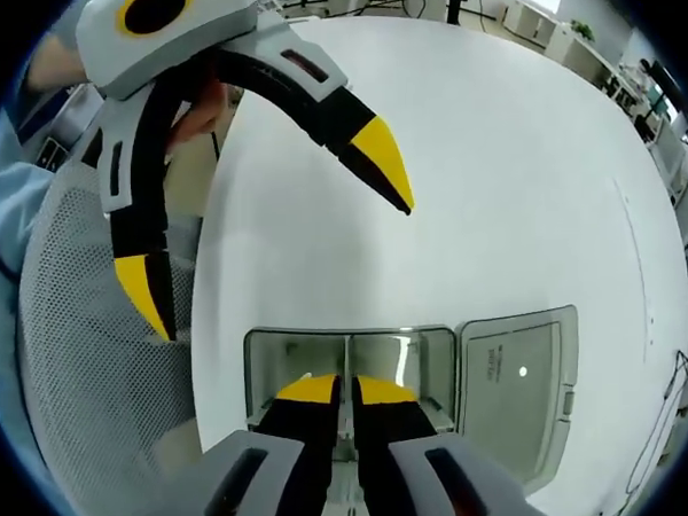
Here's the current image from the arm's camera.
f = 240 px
closest to cam between the surface at <315, 383> and the surface at <440, 192>?
the surface at <315, 383>

How far from the surface at <292, 154> is the surface at <190, 270>?
around 145 millimetres

Is the separation between the surface at <498, 357> and the camera under 200 millimetres?
yes

